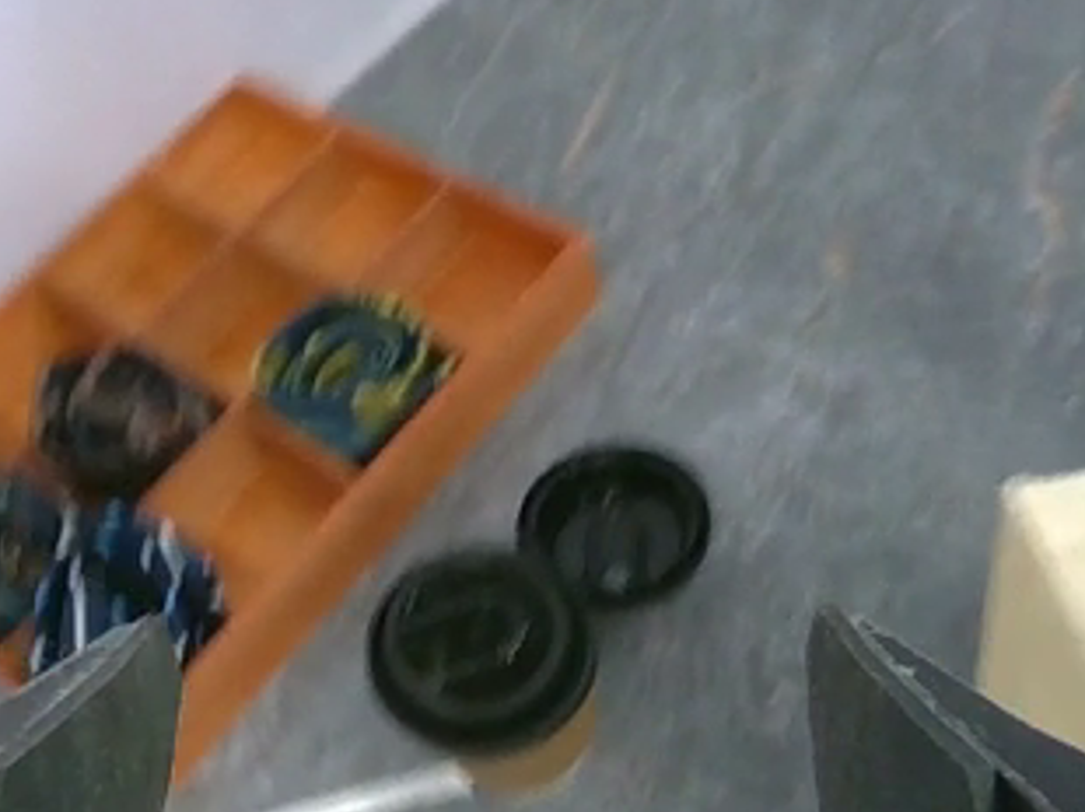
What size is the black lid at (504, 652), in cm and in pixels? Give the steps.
True span ≈ 8.6 cm
Edge pixels: (369, 652), (593, 652)
Span in the image = 593 − 369 = 224 px
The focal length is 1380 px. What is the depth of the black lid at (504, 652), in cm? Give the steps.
Distance from the camera = focal length × true span / span in the image = 1380 × 8.6 / 224 = 53.0 cm
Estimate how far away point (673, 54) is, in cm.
82.1
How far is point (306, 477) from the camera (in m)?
0.69
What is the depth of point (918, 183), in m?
0.73
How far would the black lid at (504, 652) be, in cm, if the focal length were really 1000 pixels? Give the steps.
Distance from the camera = focal length × true span / span in the image = 1000 × 8.6 / 224 = 38.4 cm
